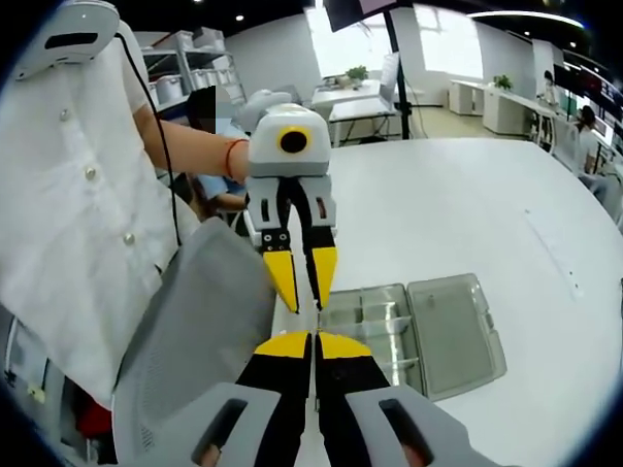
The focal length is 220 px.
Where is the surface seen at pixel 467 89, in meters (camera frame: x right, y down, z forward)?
(3.106, -2.903, 2.782)

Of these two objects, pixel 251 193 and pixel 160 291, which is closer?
pixel 251 193

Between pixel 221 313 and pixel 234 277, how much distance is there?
0.061m

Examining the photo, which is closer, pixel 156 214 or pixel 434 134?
pixel 156 214

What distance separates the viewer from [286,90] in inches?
139.10

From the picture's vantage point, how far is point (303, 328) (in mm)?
299

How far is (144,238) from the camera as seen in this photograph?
0.194 m

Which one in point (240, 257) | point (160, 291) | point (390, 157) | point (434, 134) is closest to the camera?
point (160, 291)

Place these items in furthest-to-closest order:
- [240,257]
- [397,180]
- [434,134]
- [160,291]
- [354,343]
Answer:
[434,134] → [397,180] → [240,257] → [160,291] → [354,343]

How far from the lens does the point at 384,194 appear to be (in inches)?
19.50

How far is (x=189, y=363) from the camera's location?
8.22 inches

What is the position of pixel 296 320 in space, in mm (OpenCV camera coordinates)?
(-23, 131, 312)

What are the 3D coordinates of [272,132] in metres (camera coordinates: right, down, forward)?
(-0.032, -0.083, 0.164)

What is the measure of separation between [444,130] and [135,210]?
3661mm

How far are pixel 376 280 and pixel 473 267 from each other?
0.177 metres

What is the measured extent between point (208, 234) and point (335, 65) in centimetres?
461.3

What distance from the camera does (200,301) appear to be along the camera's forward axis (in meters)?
0.261

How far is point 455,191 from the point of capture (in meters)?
0.447

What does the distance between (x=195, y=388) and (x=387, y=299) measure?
28.4 centimetres

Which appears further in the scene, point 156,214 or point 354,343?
point 156,214

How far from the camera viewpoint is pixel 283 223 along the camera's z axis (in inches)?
7.70

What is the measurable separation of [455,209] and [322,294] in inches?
15.63

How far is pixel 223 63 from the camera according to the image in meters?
2.495
